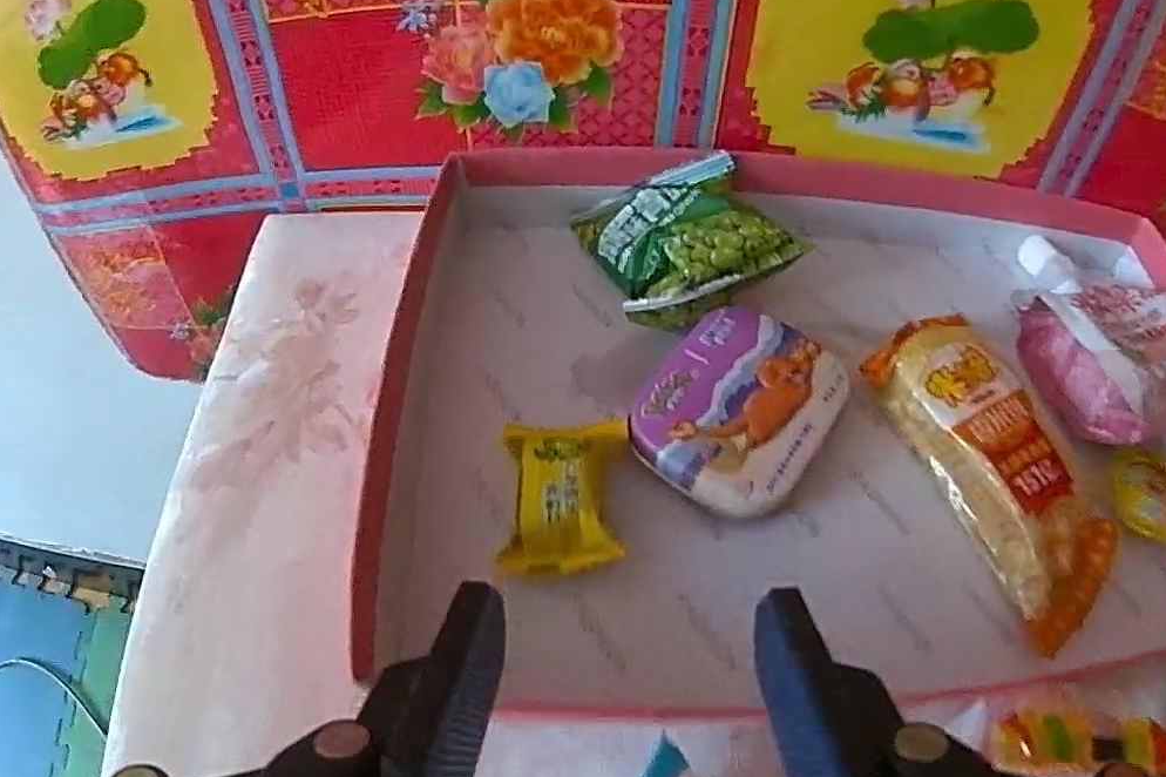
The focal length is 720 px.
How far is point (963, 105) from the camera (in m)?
0.21
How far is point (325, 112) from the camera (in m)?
0.22
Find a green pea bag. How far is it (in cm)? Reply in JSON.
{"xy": [669, 240], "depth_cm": 20.7}
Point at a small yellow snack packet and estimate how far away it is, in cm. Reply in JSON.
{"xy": [558, 536], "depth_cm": 16.7}
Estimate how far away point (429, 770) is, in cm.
7.5
